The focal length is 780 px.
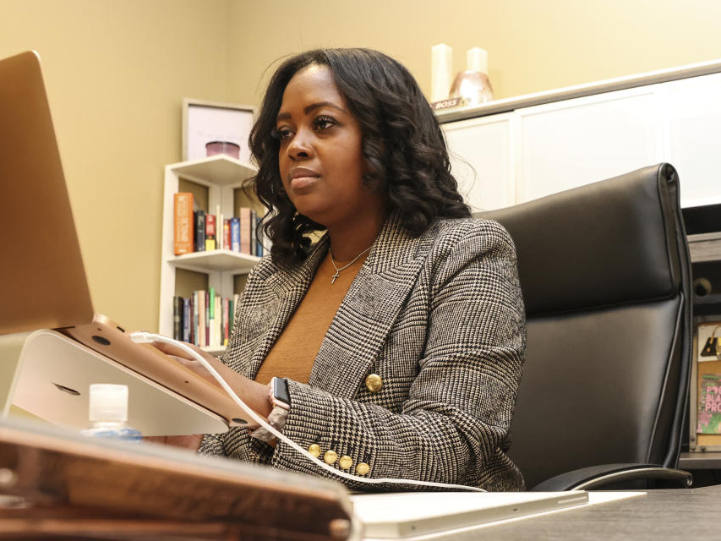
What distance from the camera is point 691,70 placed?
2611mm

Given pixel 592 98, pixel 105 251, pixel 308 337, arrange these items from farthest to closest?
pixel 105 251
pixel 592 98
pixel 308 337

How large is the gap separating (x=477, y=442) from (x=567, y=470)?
0.38 m

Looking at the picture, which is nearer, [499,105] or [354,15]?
[499,105]

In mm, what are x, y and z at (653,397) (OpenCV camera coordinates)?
(468, 203, 1254)

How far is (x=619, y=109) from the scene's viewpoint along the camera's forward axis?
8.91 feet

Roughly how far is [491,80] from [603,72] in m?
0.47

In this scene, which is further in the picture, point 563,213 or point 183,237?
point 183,237

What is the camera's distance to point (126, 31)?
3.66 metres

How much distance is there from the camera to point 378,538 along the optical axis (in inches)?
16.3

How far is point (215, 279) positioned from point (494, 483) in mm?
2835

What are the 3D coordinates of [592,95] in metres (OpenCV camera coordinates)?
(0.82, -0.62, 2.78)

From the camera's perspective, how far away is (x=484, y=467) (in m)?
1.10

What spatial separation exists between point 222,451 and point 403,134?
0.63 m

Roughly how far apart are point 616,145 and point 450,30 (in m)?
1.14

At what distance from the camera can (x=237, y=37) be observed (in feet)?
13.8

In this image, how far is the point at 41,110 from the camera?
0.62 m

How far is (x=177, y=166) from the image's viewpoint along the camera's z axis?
11.9 feet

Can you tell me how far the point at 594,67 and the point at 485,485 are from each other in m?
2.46

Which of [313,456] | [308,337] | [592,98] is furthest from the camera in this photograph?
[592,98]

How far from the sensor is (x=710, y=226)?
2.71 meters

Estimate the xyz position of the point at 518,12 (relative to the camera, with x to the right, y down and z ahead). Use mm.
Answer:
(673, -1100, 3336)

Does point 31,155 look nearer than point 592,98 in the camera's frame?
Yes
